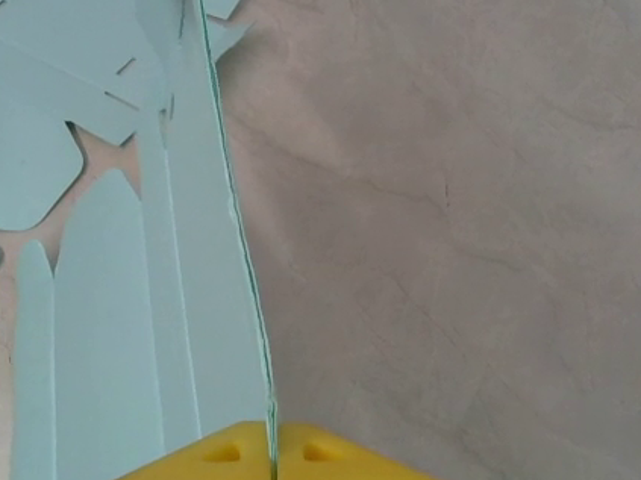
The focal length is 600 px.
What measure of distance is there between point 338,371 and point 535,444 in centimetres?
11.1

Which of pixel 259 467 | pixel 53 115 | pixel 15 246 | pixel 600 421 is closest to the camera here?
pixel 259 467

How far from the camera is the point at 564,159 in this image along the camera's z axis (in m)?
0.415

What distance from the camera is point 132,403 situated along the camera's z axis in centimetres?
32.8

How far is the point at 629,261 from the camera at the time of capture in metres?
0.381

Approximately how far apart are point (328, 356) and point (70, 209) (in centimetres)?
19.9

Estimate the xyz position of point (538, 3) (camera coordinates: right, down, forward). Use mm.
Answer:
(172, -187, 484)

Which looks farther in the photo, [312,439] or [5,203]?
[5,203]

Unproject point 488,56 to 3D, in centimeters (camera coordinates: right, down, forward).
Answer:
(12.5, -13.8, 45.7)

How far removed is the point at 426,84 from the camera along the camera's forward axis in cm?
44.5

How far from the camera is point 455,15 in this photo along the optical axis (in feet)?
1.565

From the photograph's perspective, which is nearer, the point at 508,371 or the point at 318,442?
the point at 318,442

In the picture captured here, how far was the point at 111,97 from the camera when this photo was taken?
0.436 m

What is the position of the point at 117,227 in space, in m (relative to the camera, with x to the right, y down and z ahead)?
(-0.134, -0.008, 0.382)

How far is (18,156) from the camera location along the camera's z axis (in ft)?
1.334

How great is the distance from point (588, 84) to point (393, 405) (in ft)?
0.910

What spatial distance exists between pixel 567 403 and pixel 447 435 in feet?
0.226

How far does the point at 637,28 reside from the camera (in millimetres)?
471

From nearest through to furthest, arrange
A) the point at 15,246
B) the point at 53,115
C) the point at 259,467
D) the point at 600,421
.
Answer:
1. the point at 259,467
2. the point at 600,421
3. the point at 15,246
4. the point at 53,115

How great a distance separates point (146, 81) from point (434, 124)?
217 mm

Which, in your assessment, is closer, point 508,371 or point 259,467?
point 259,467

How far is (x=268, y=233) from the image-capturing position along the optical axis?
1.267ft

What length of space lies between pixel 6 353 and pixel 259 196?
0.187 meters
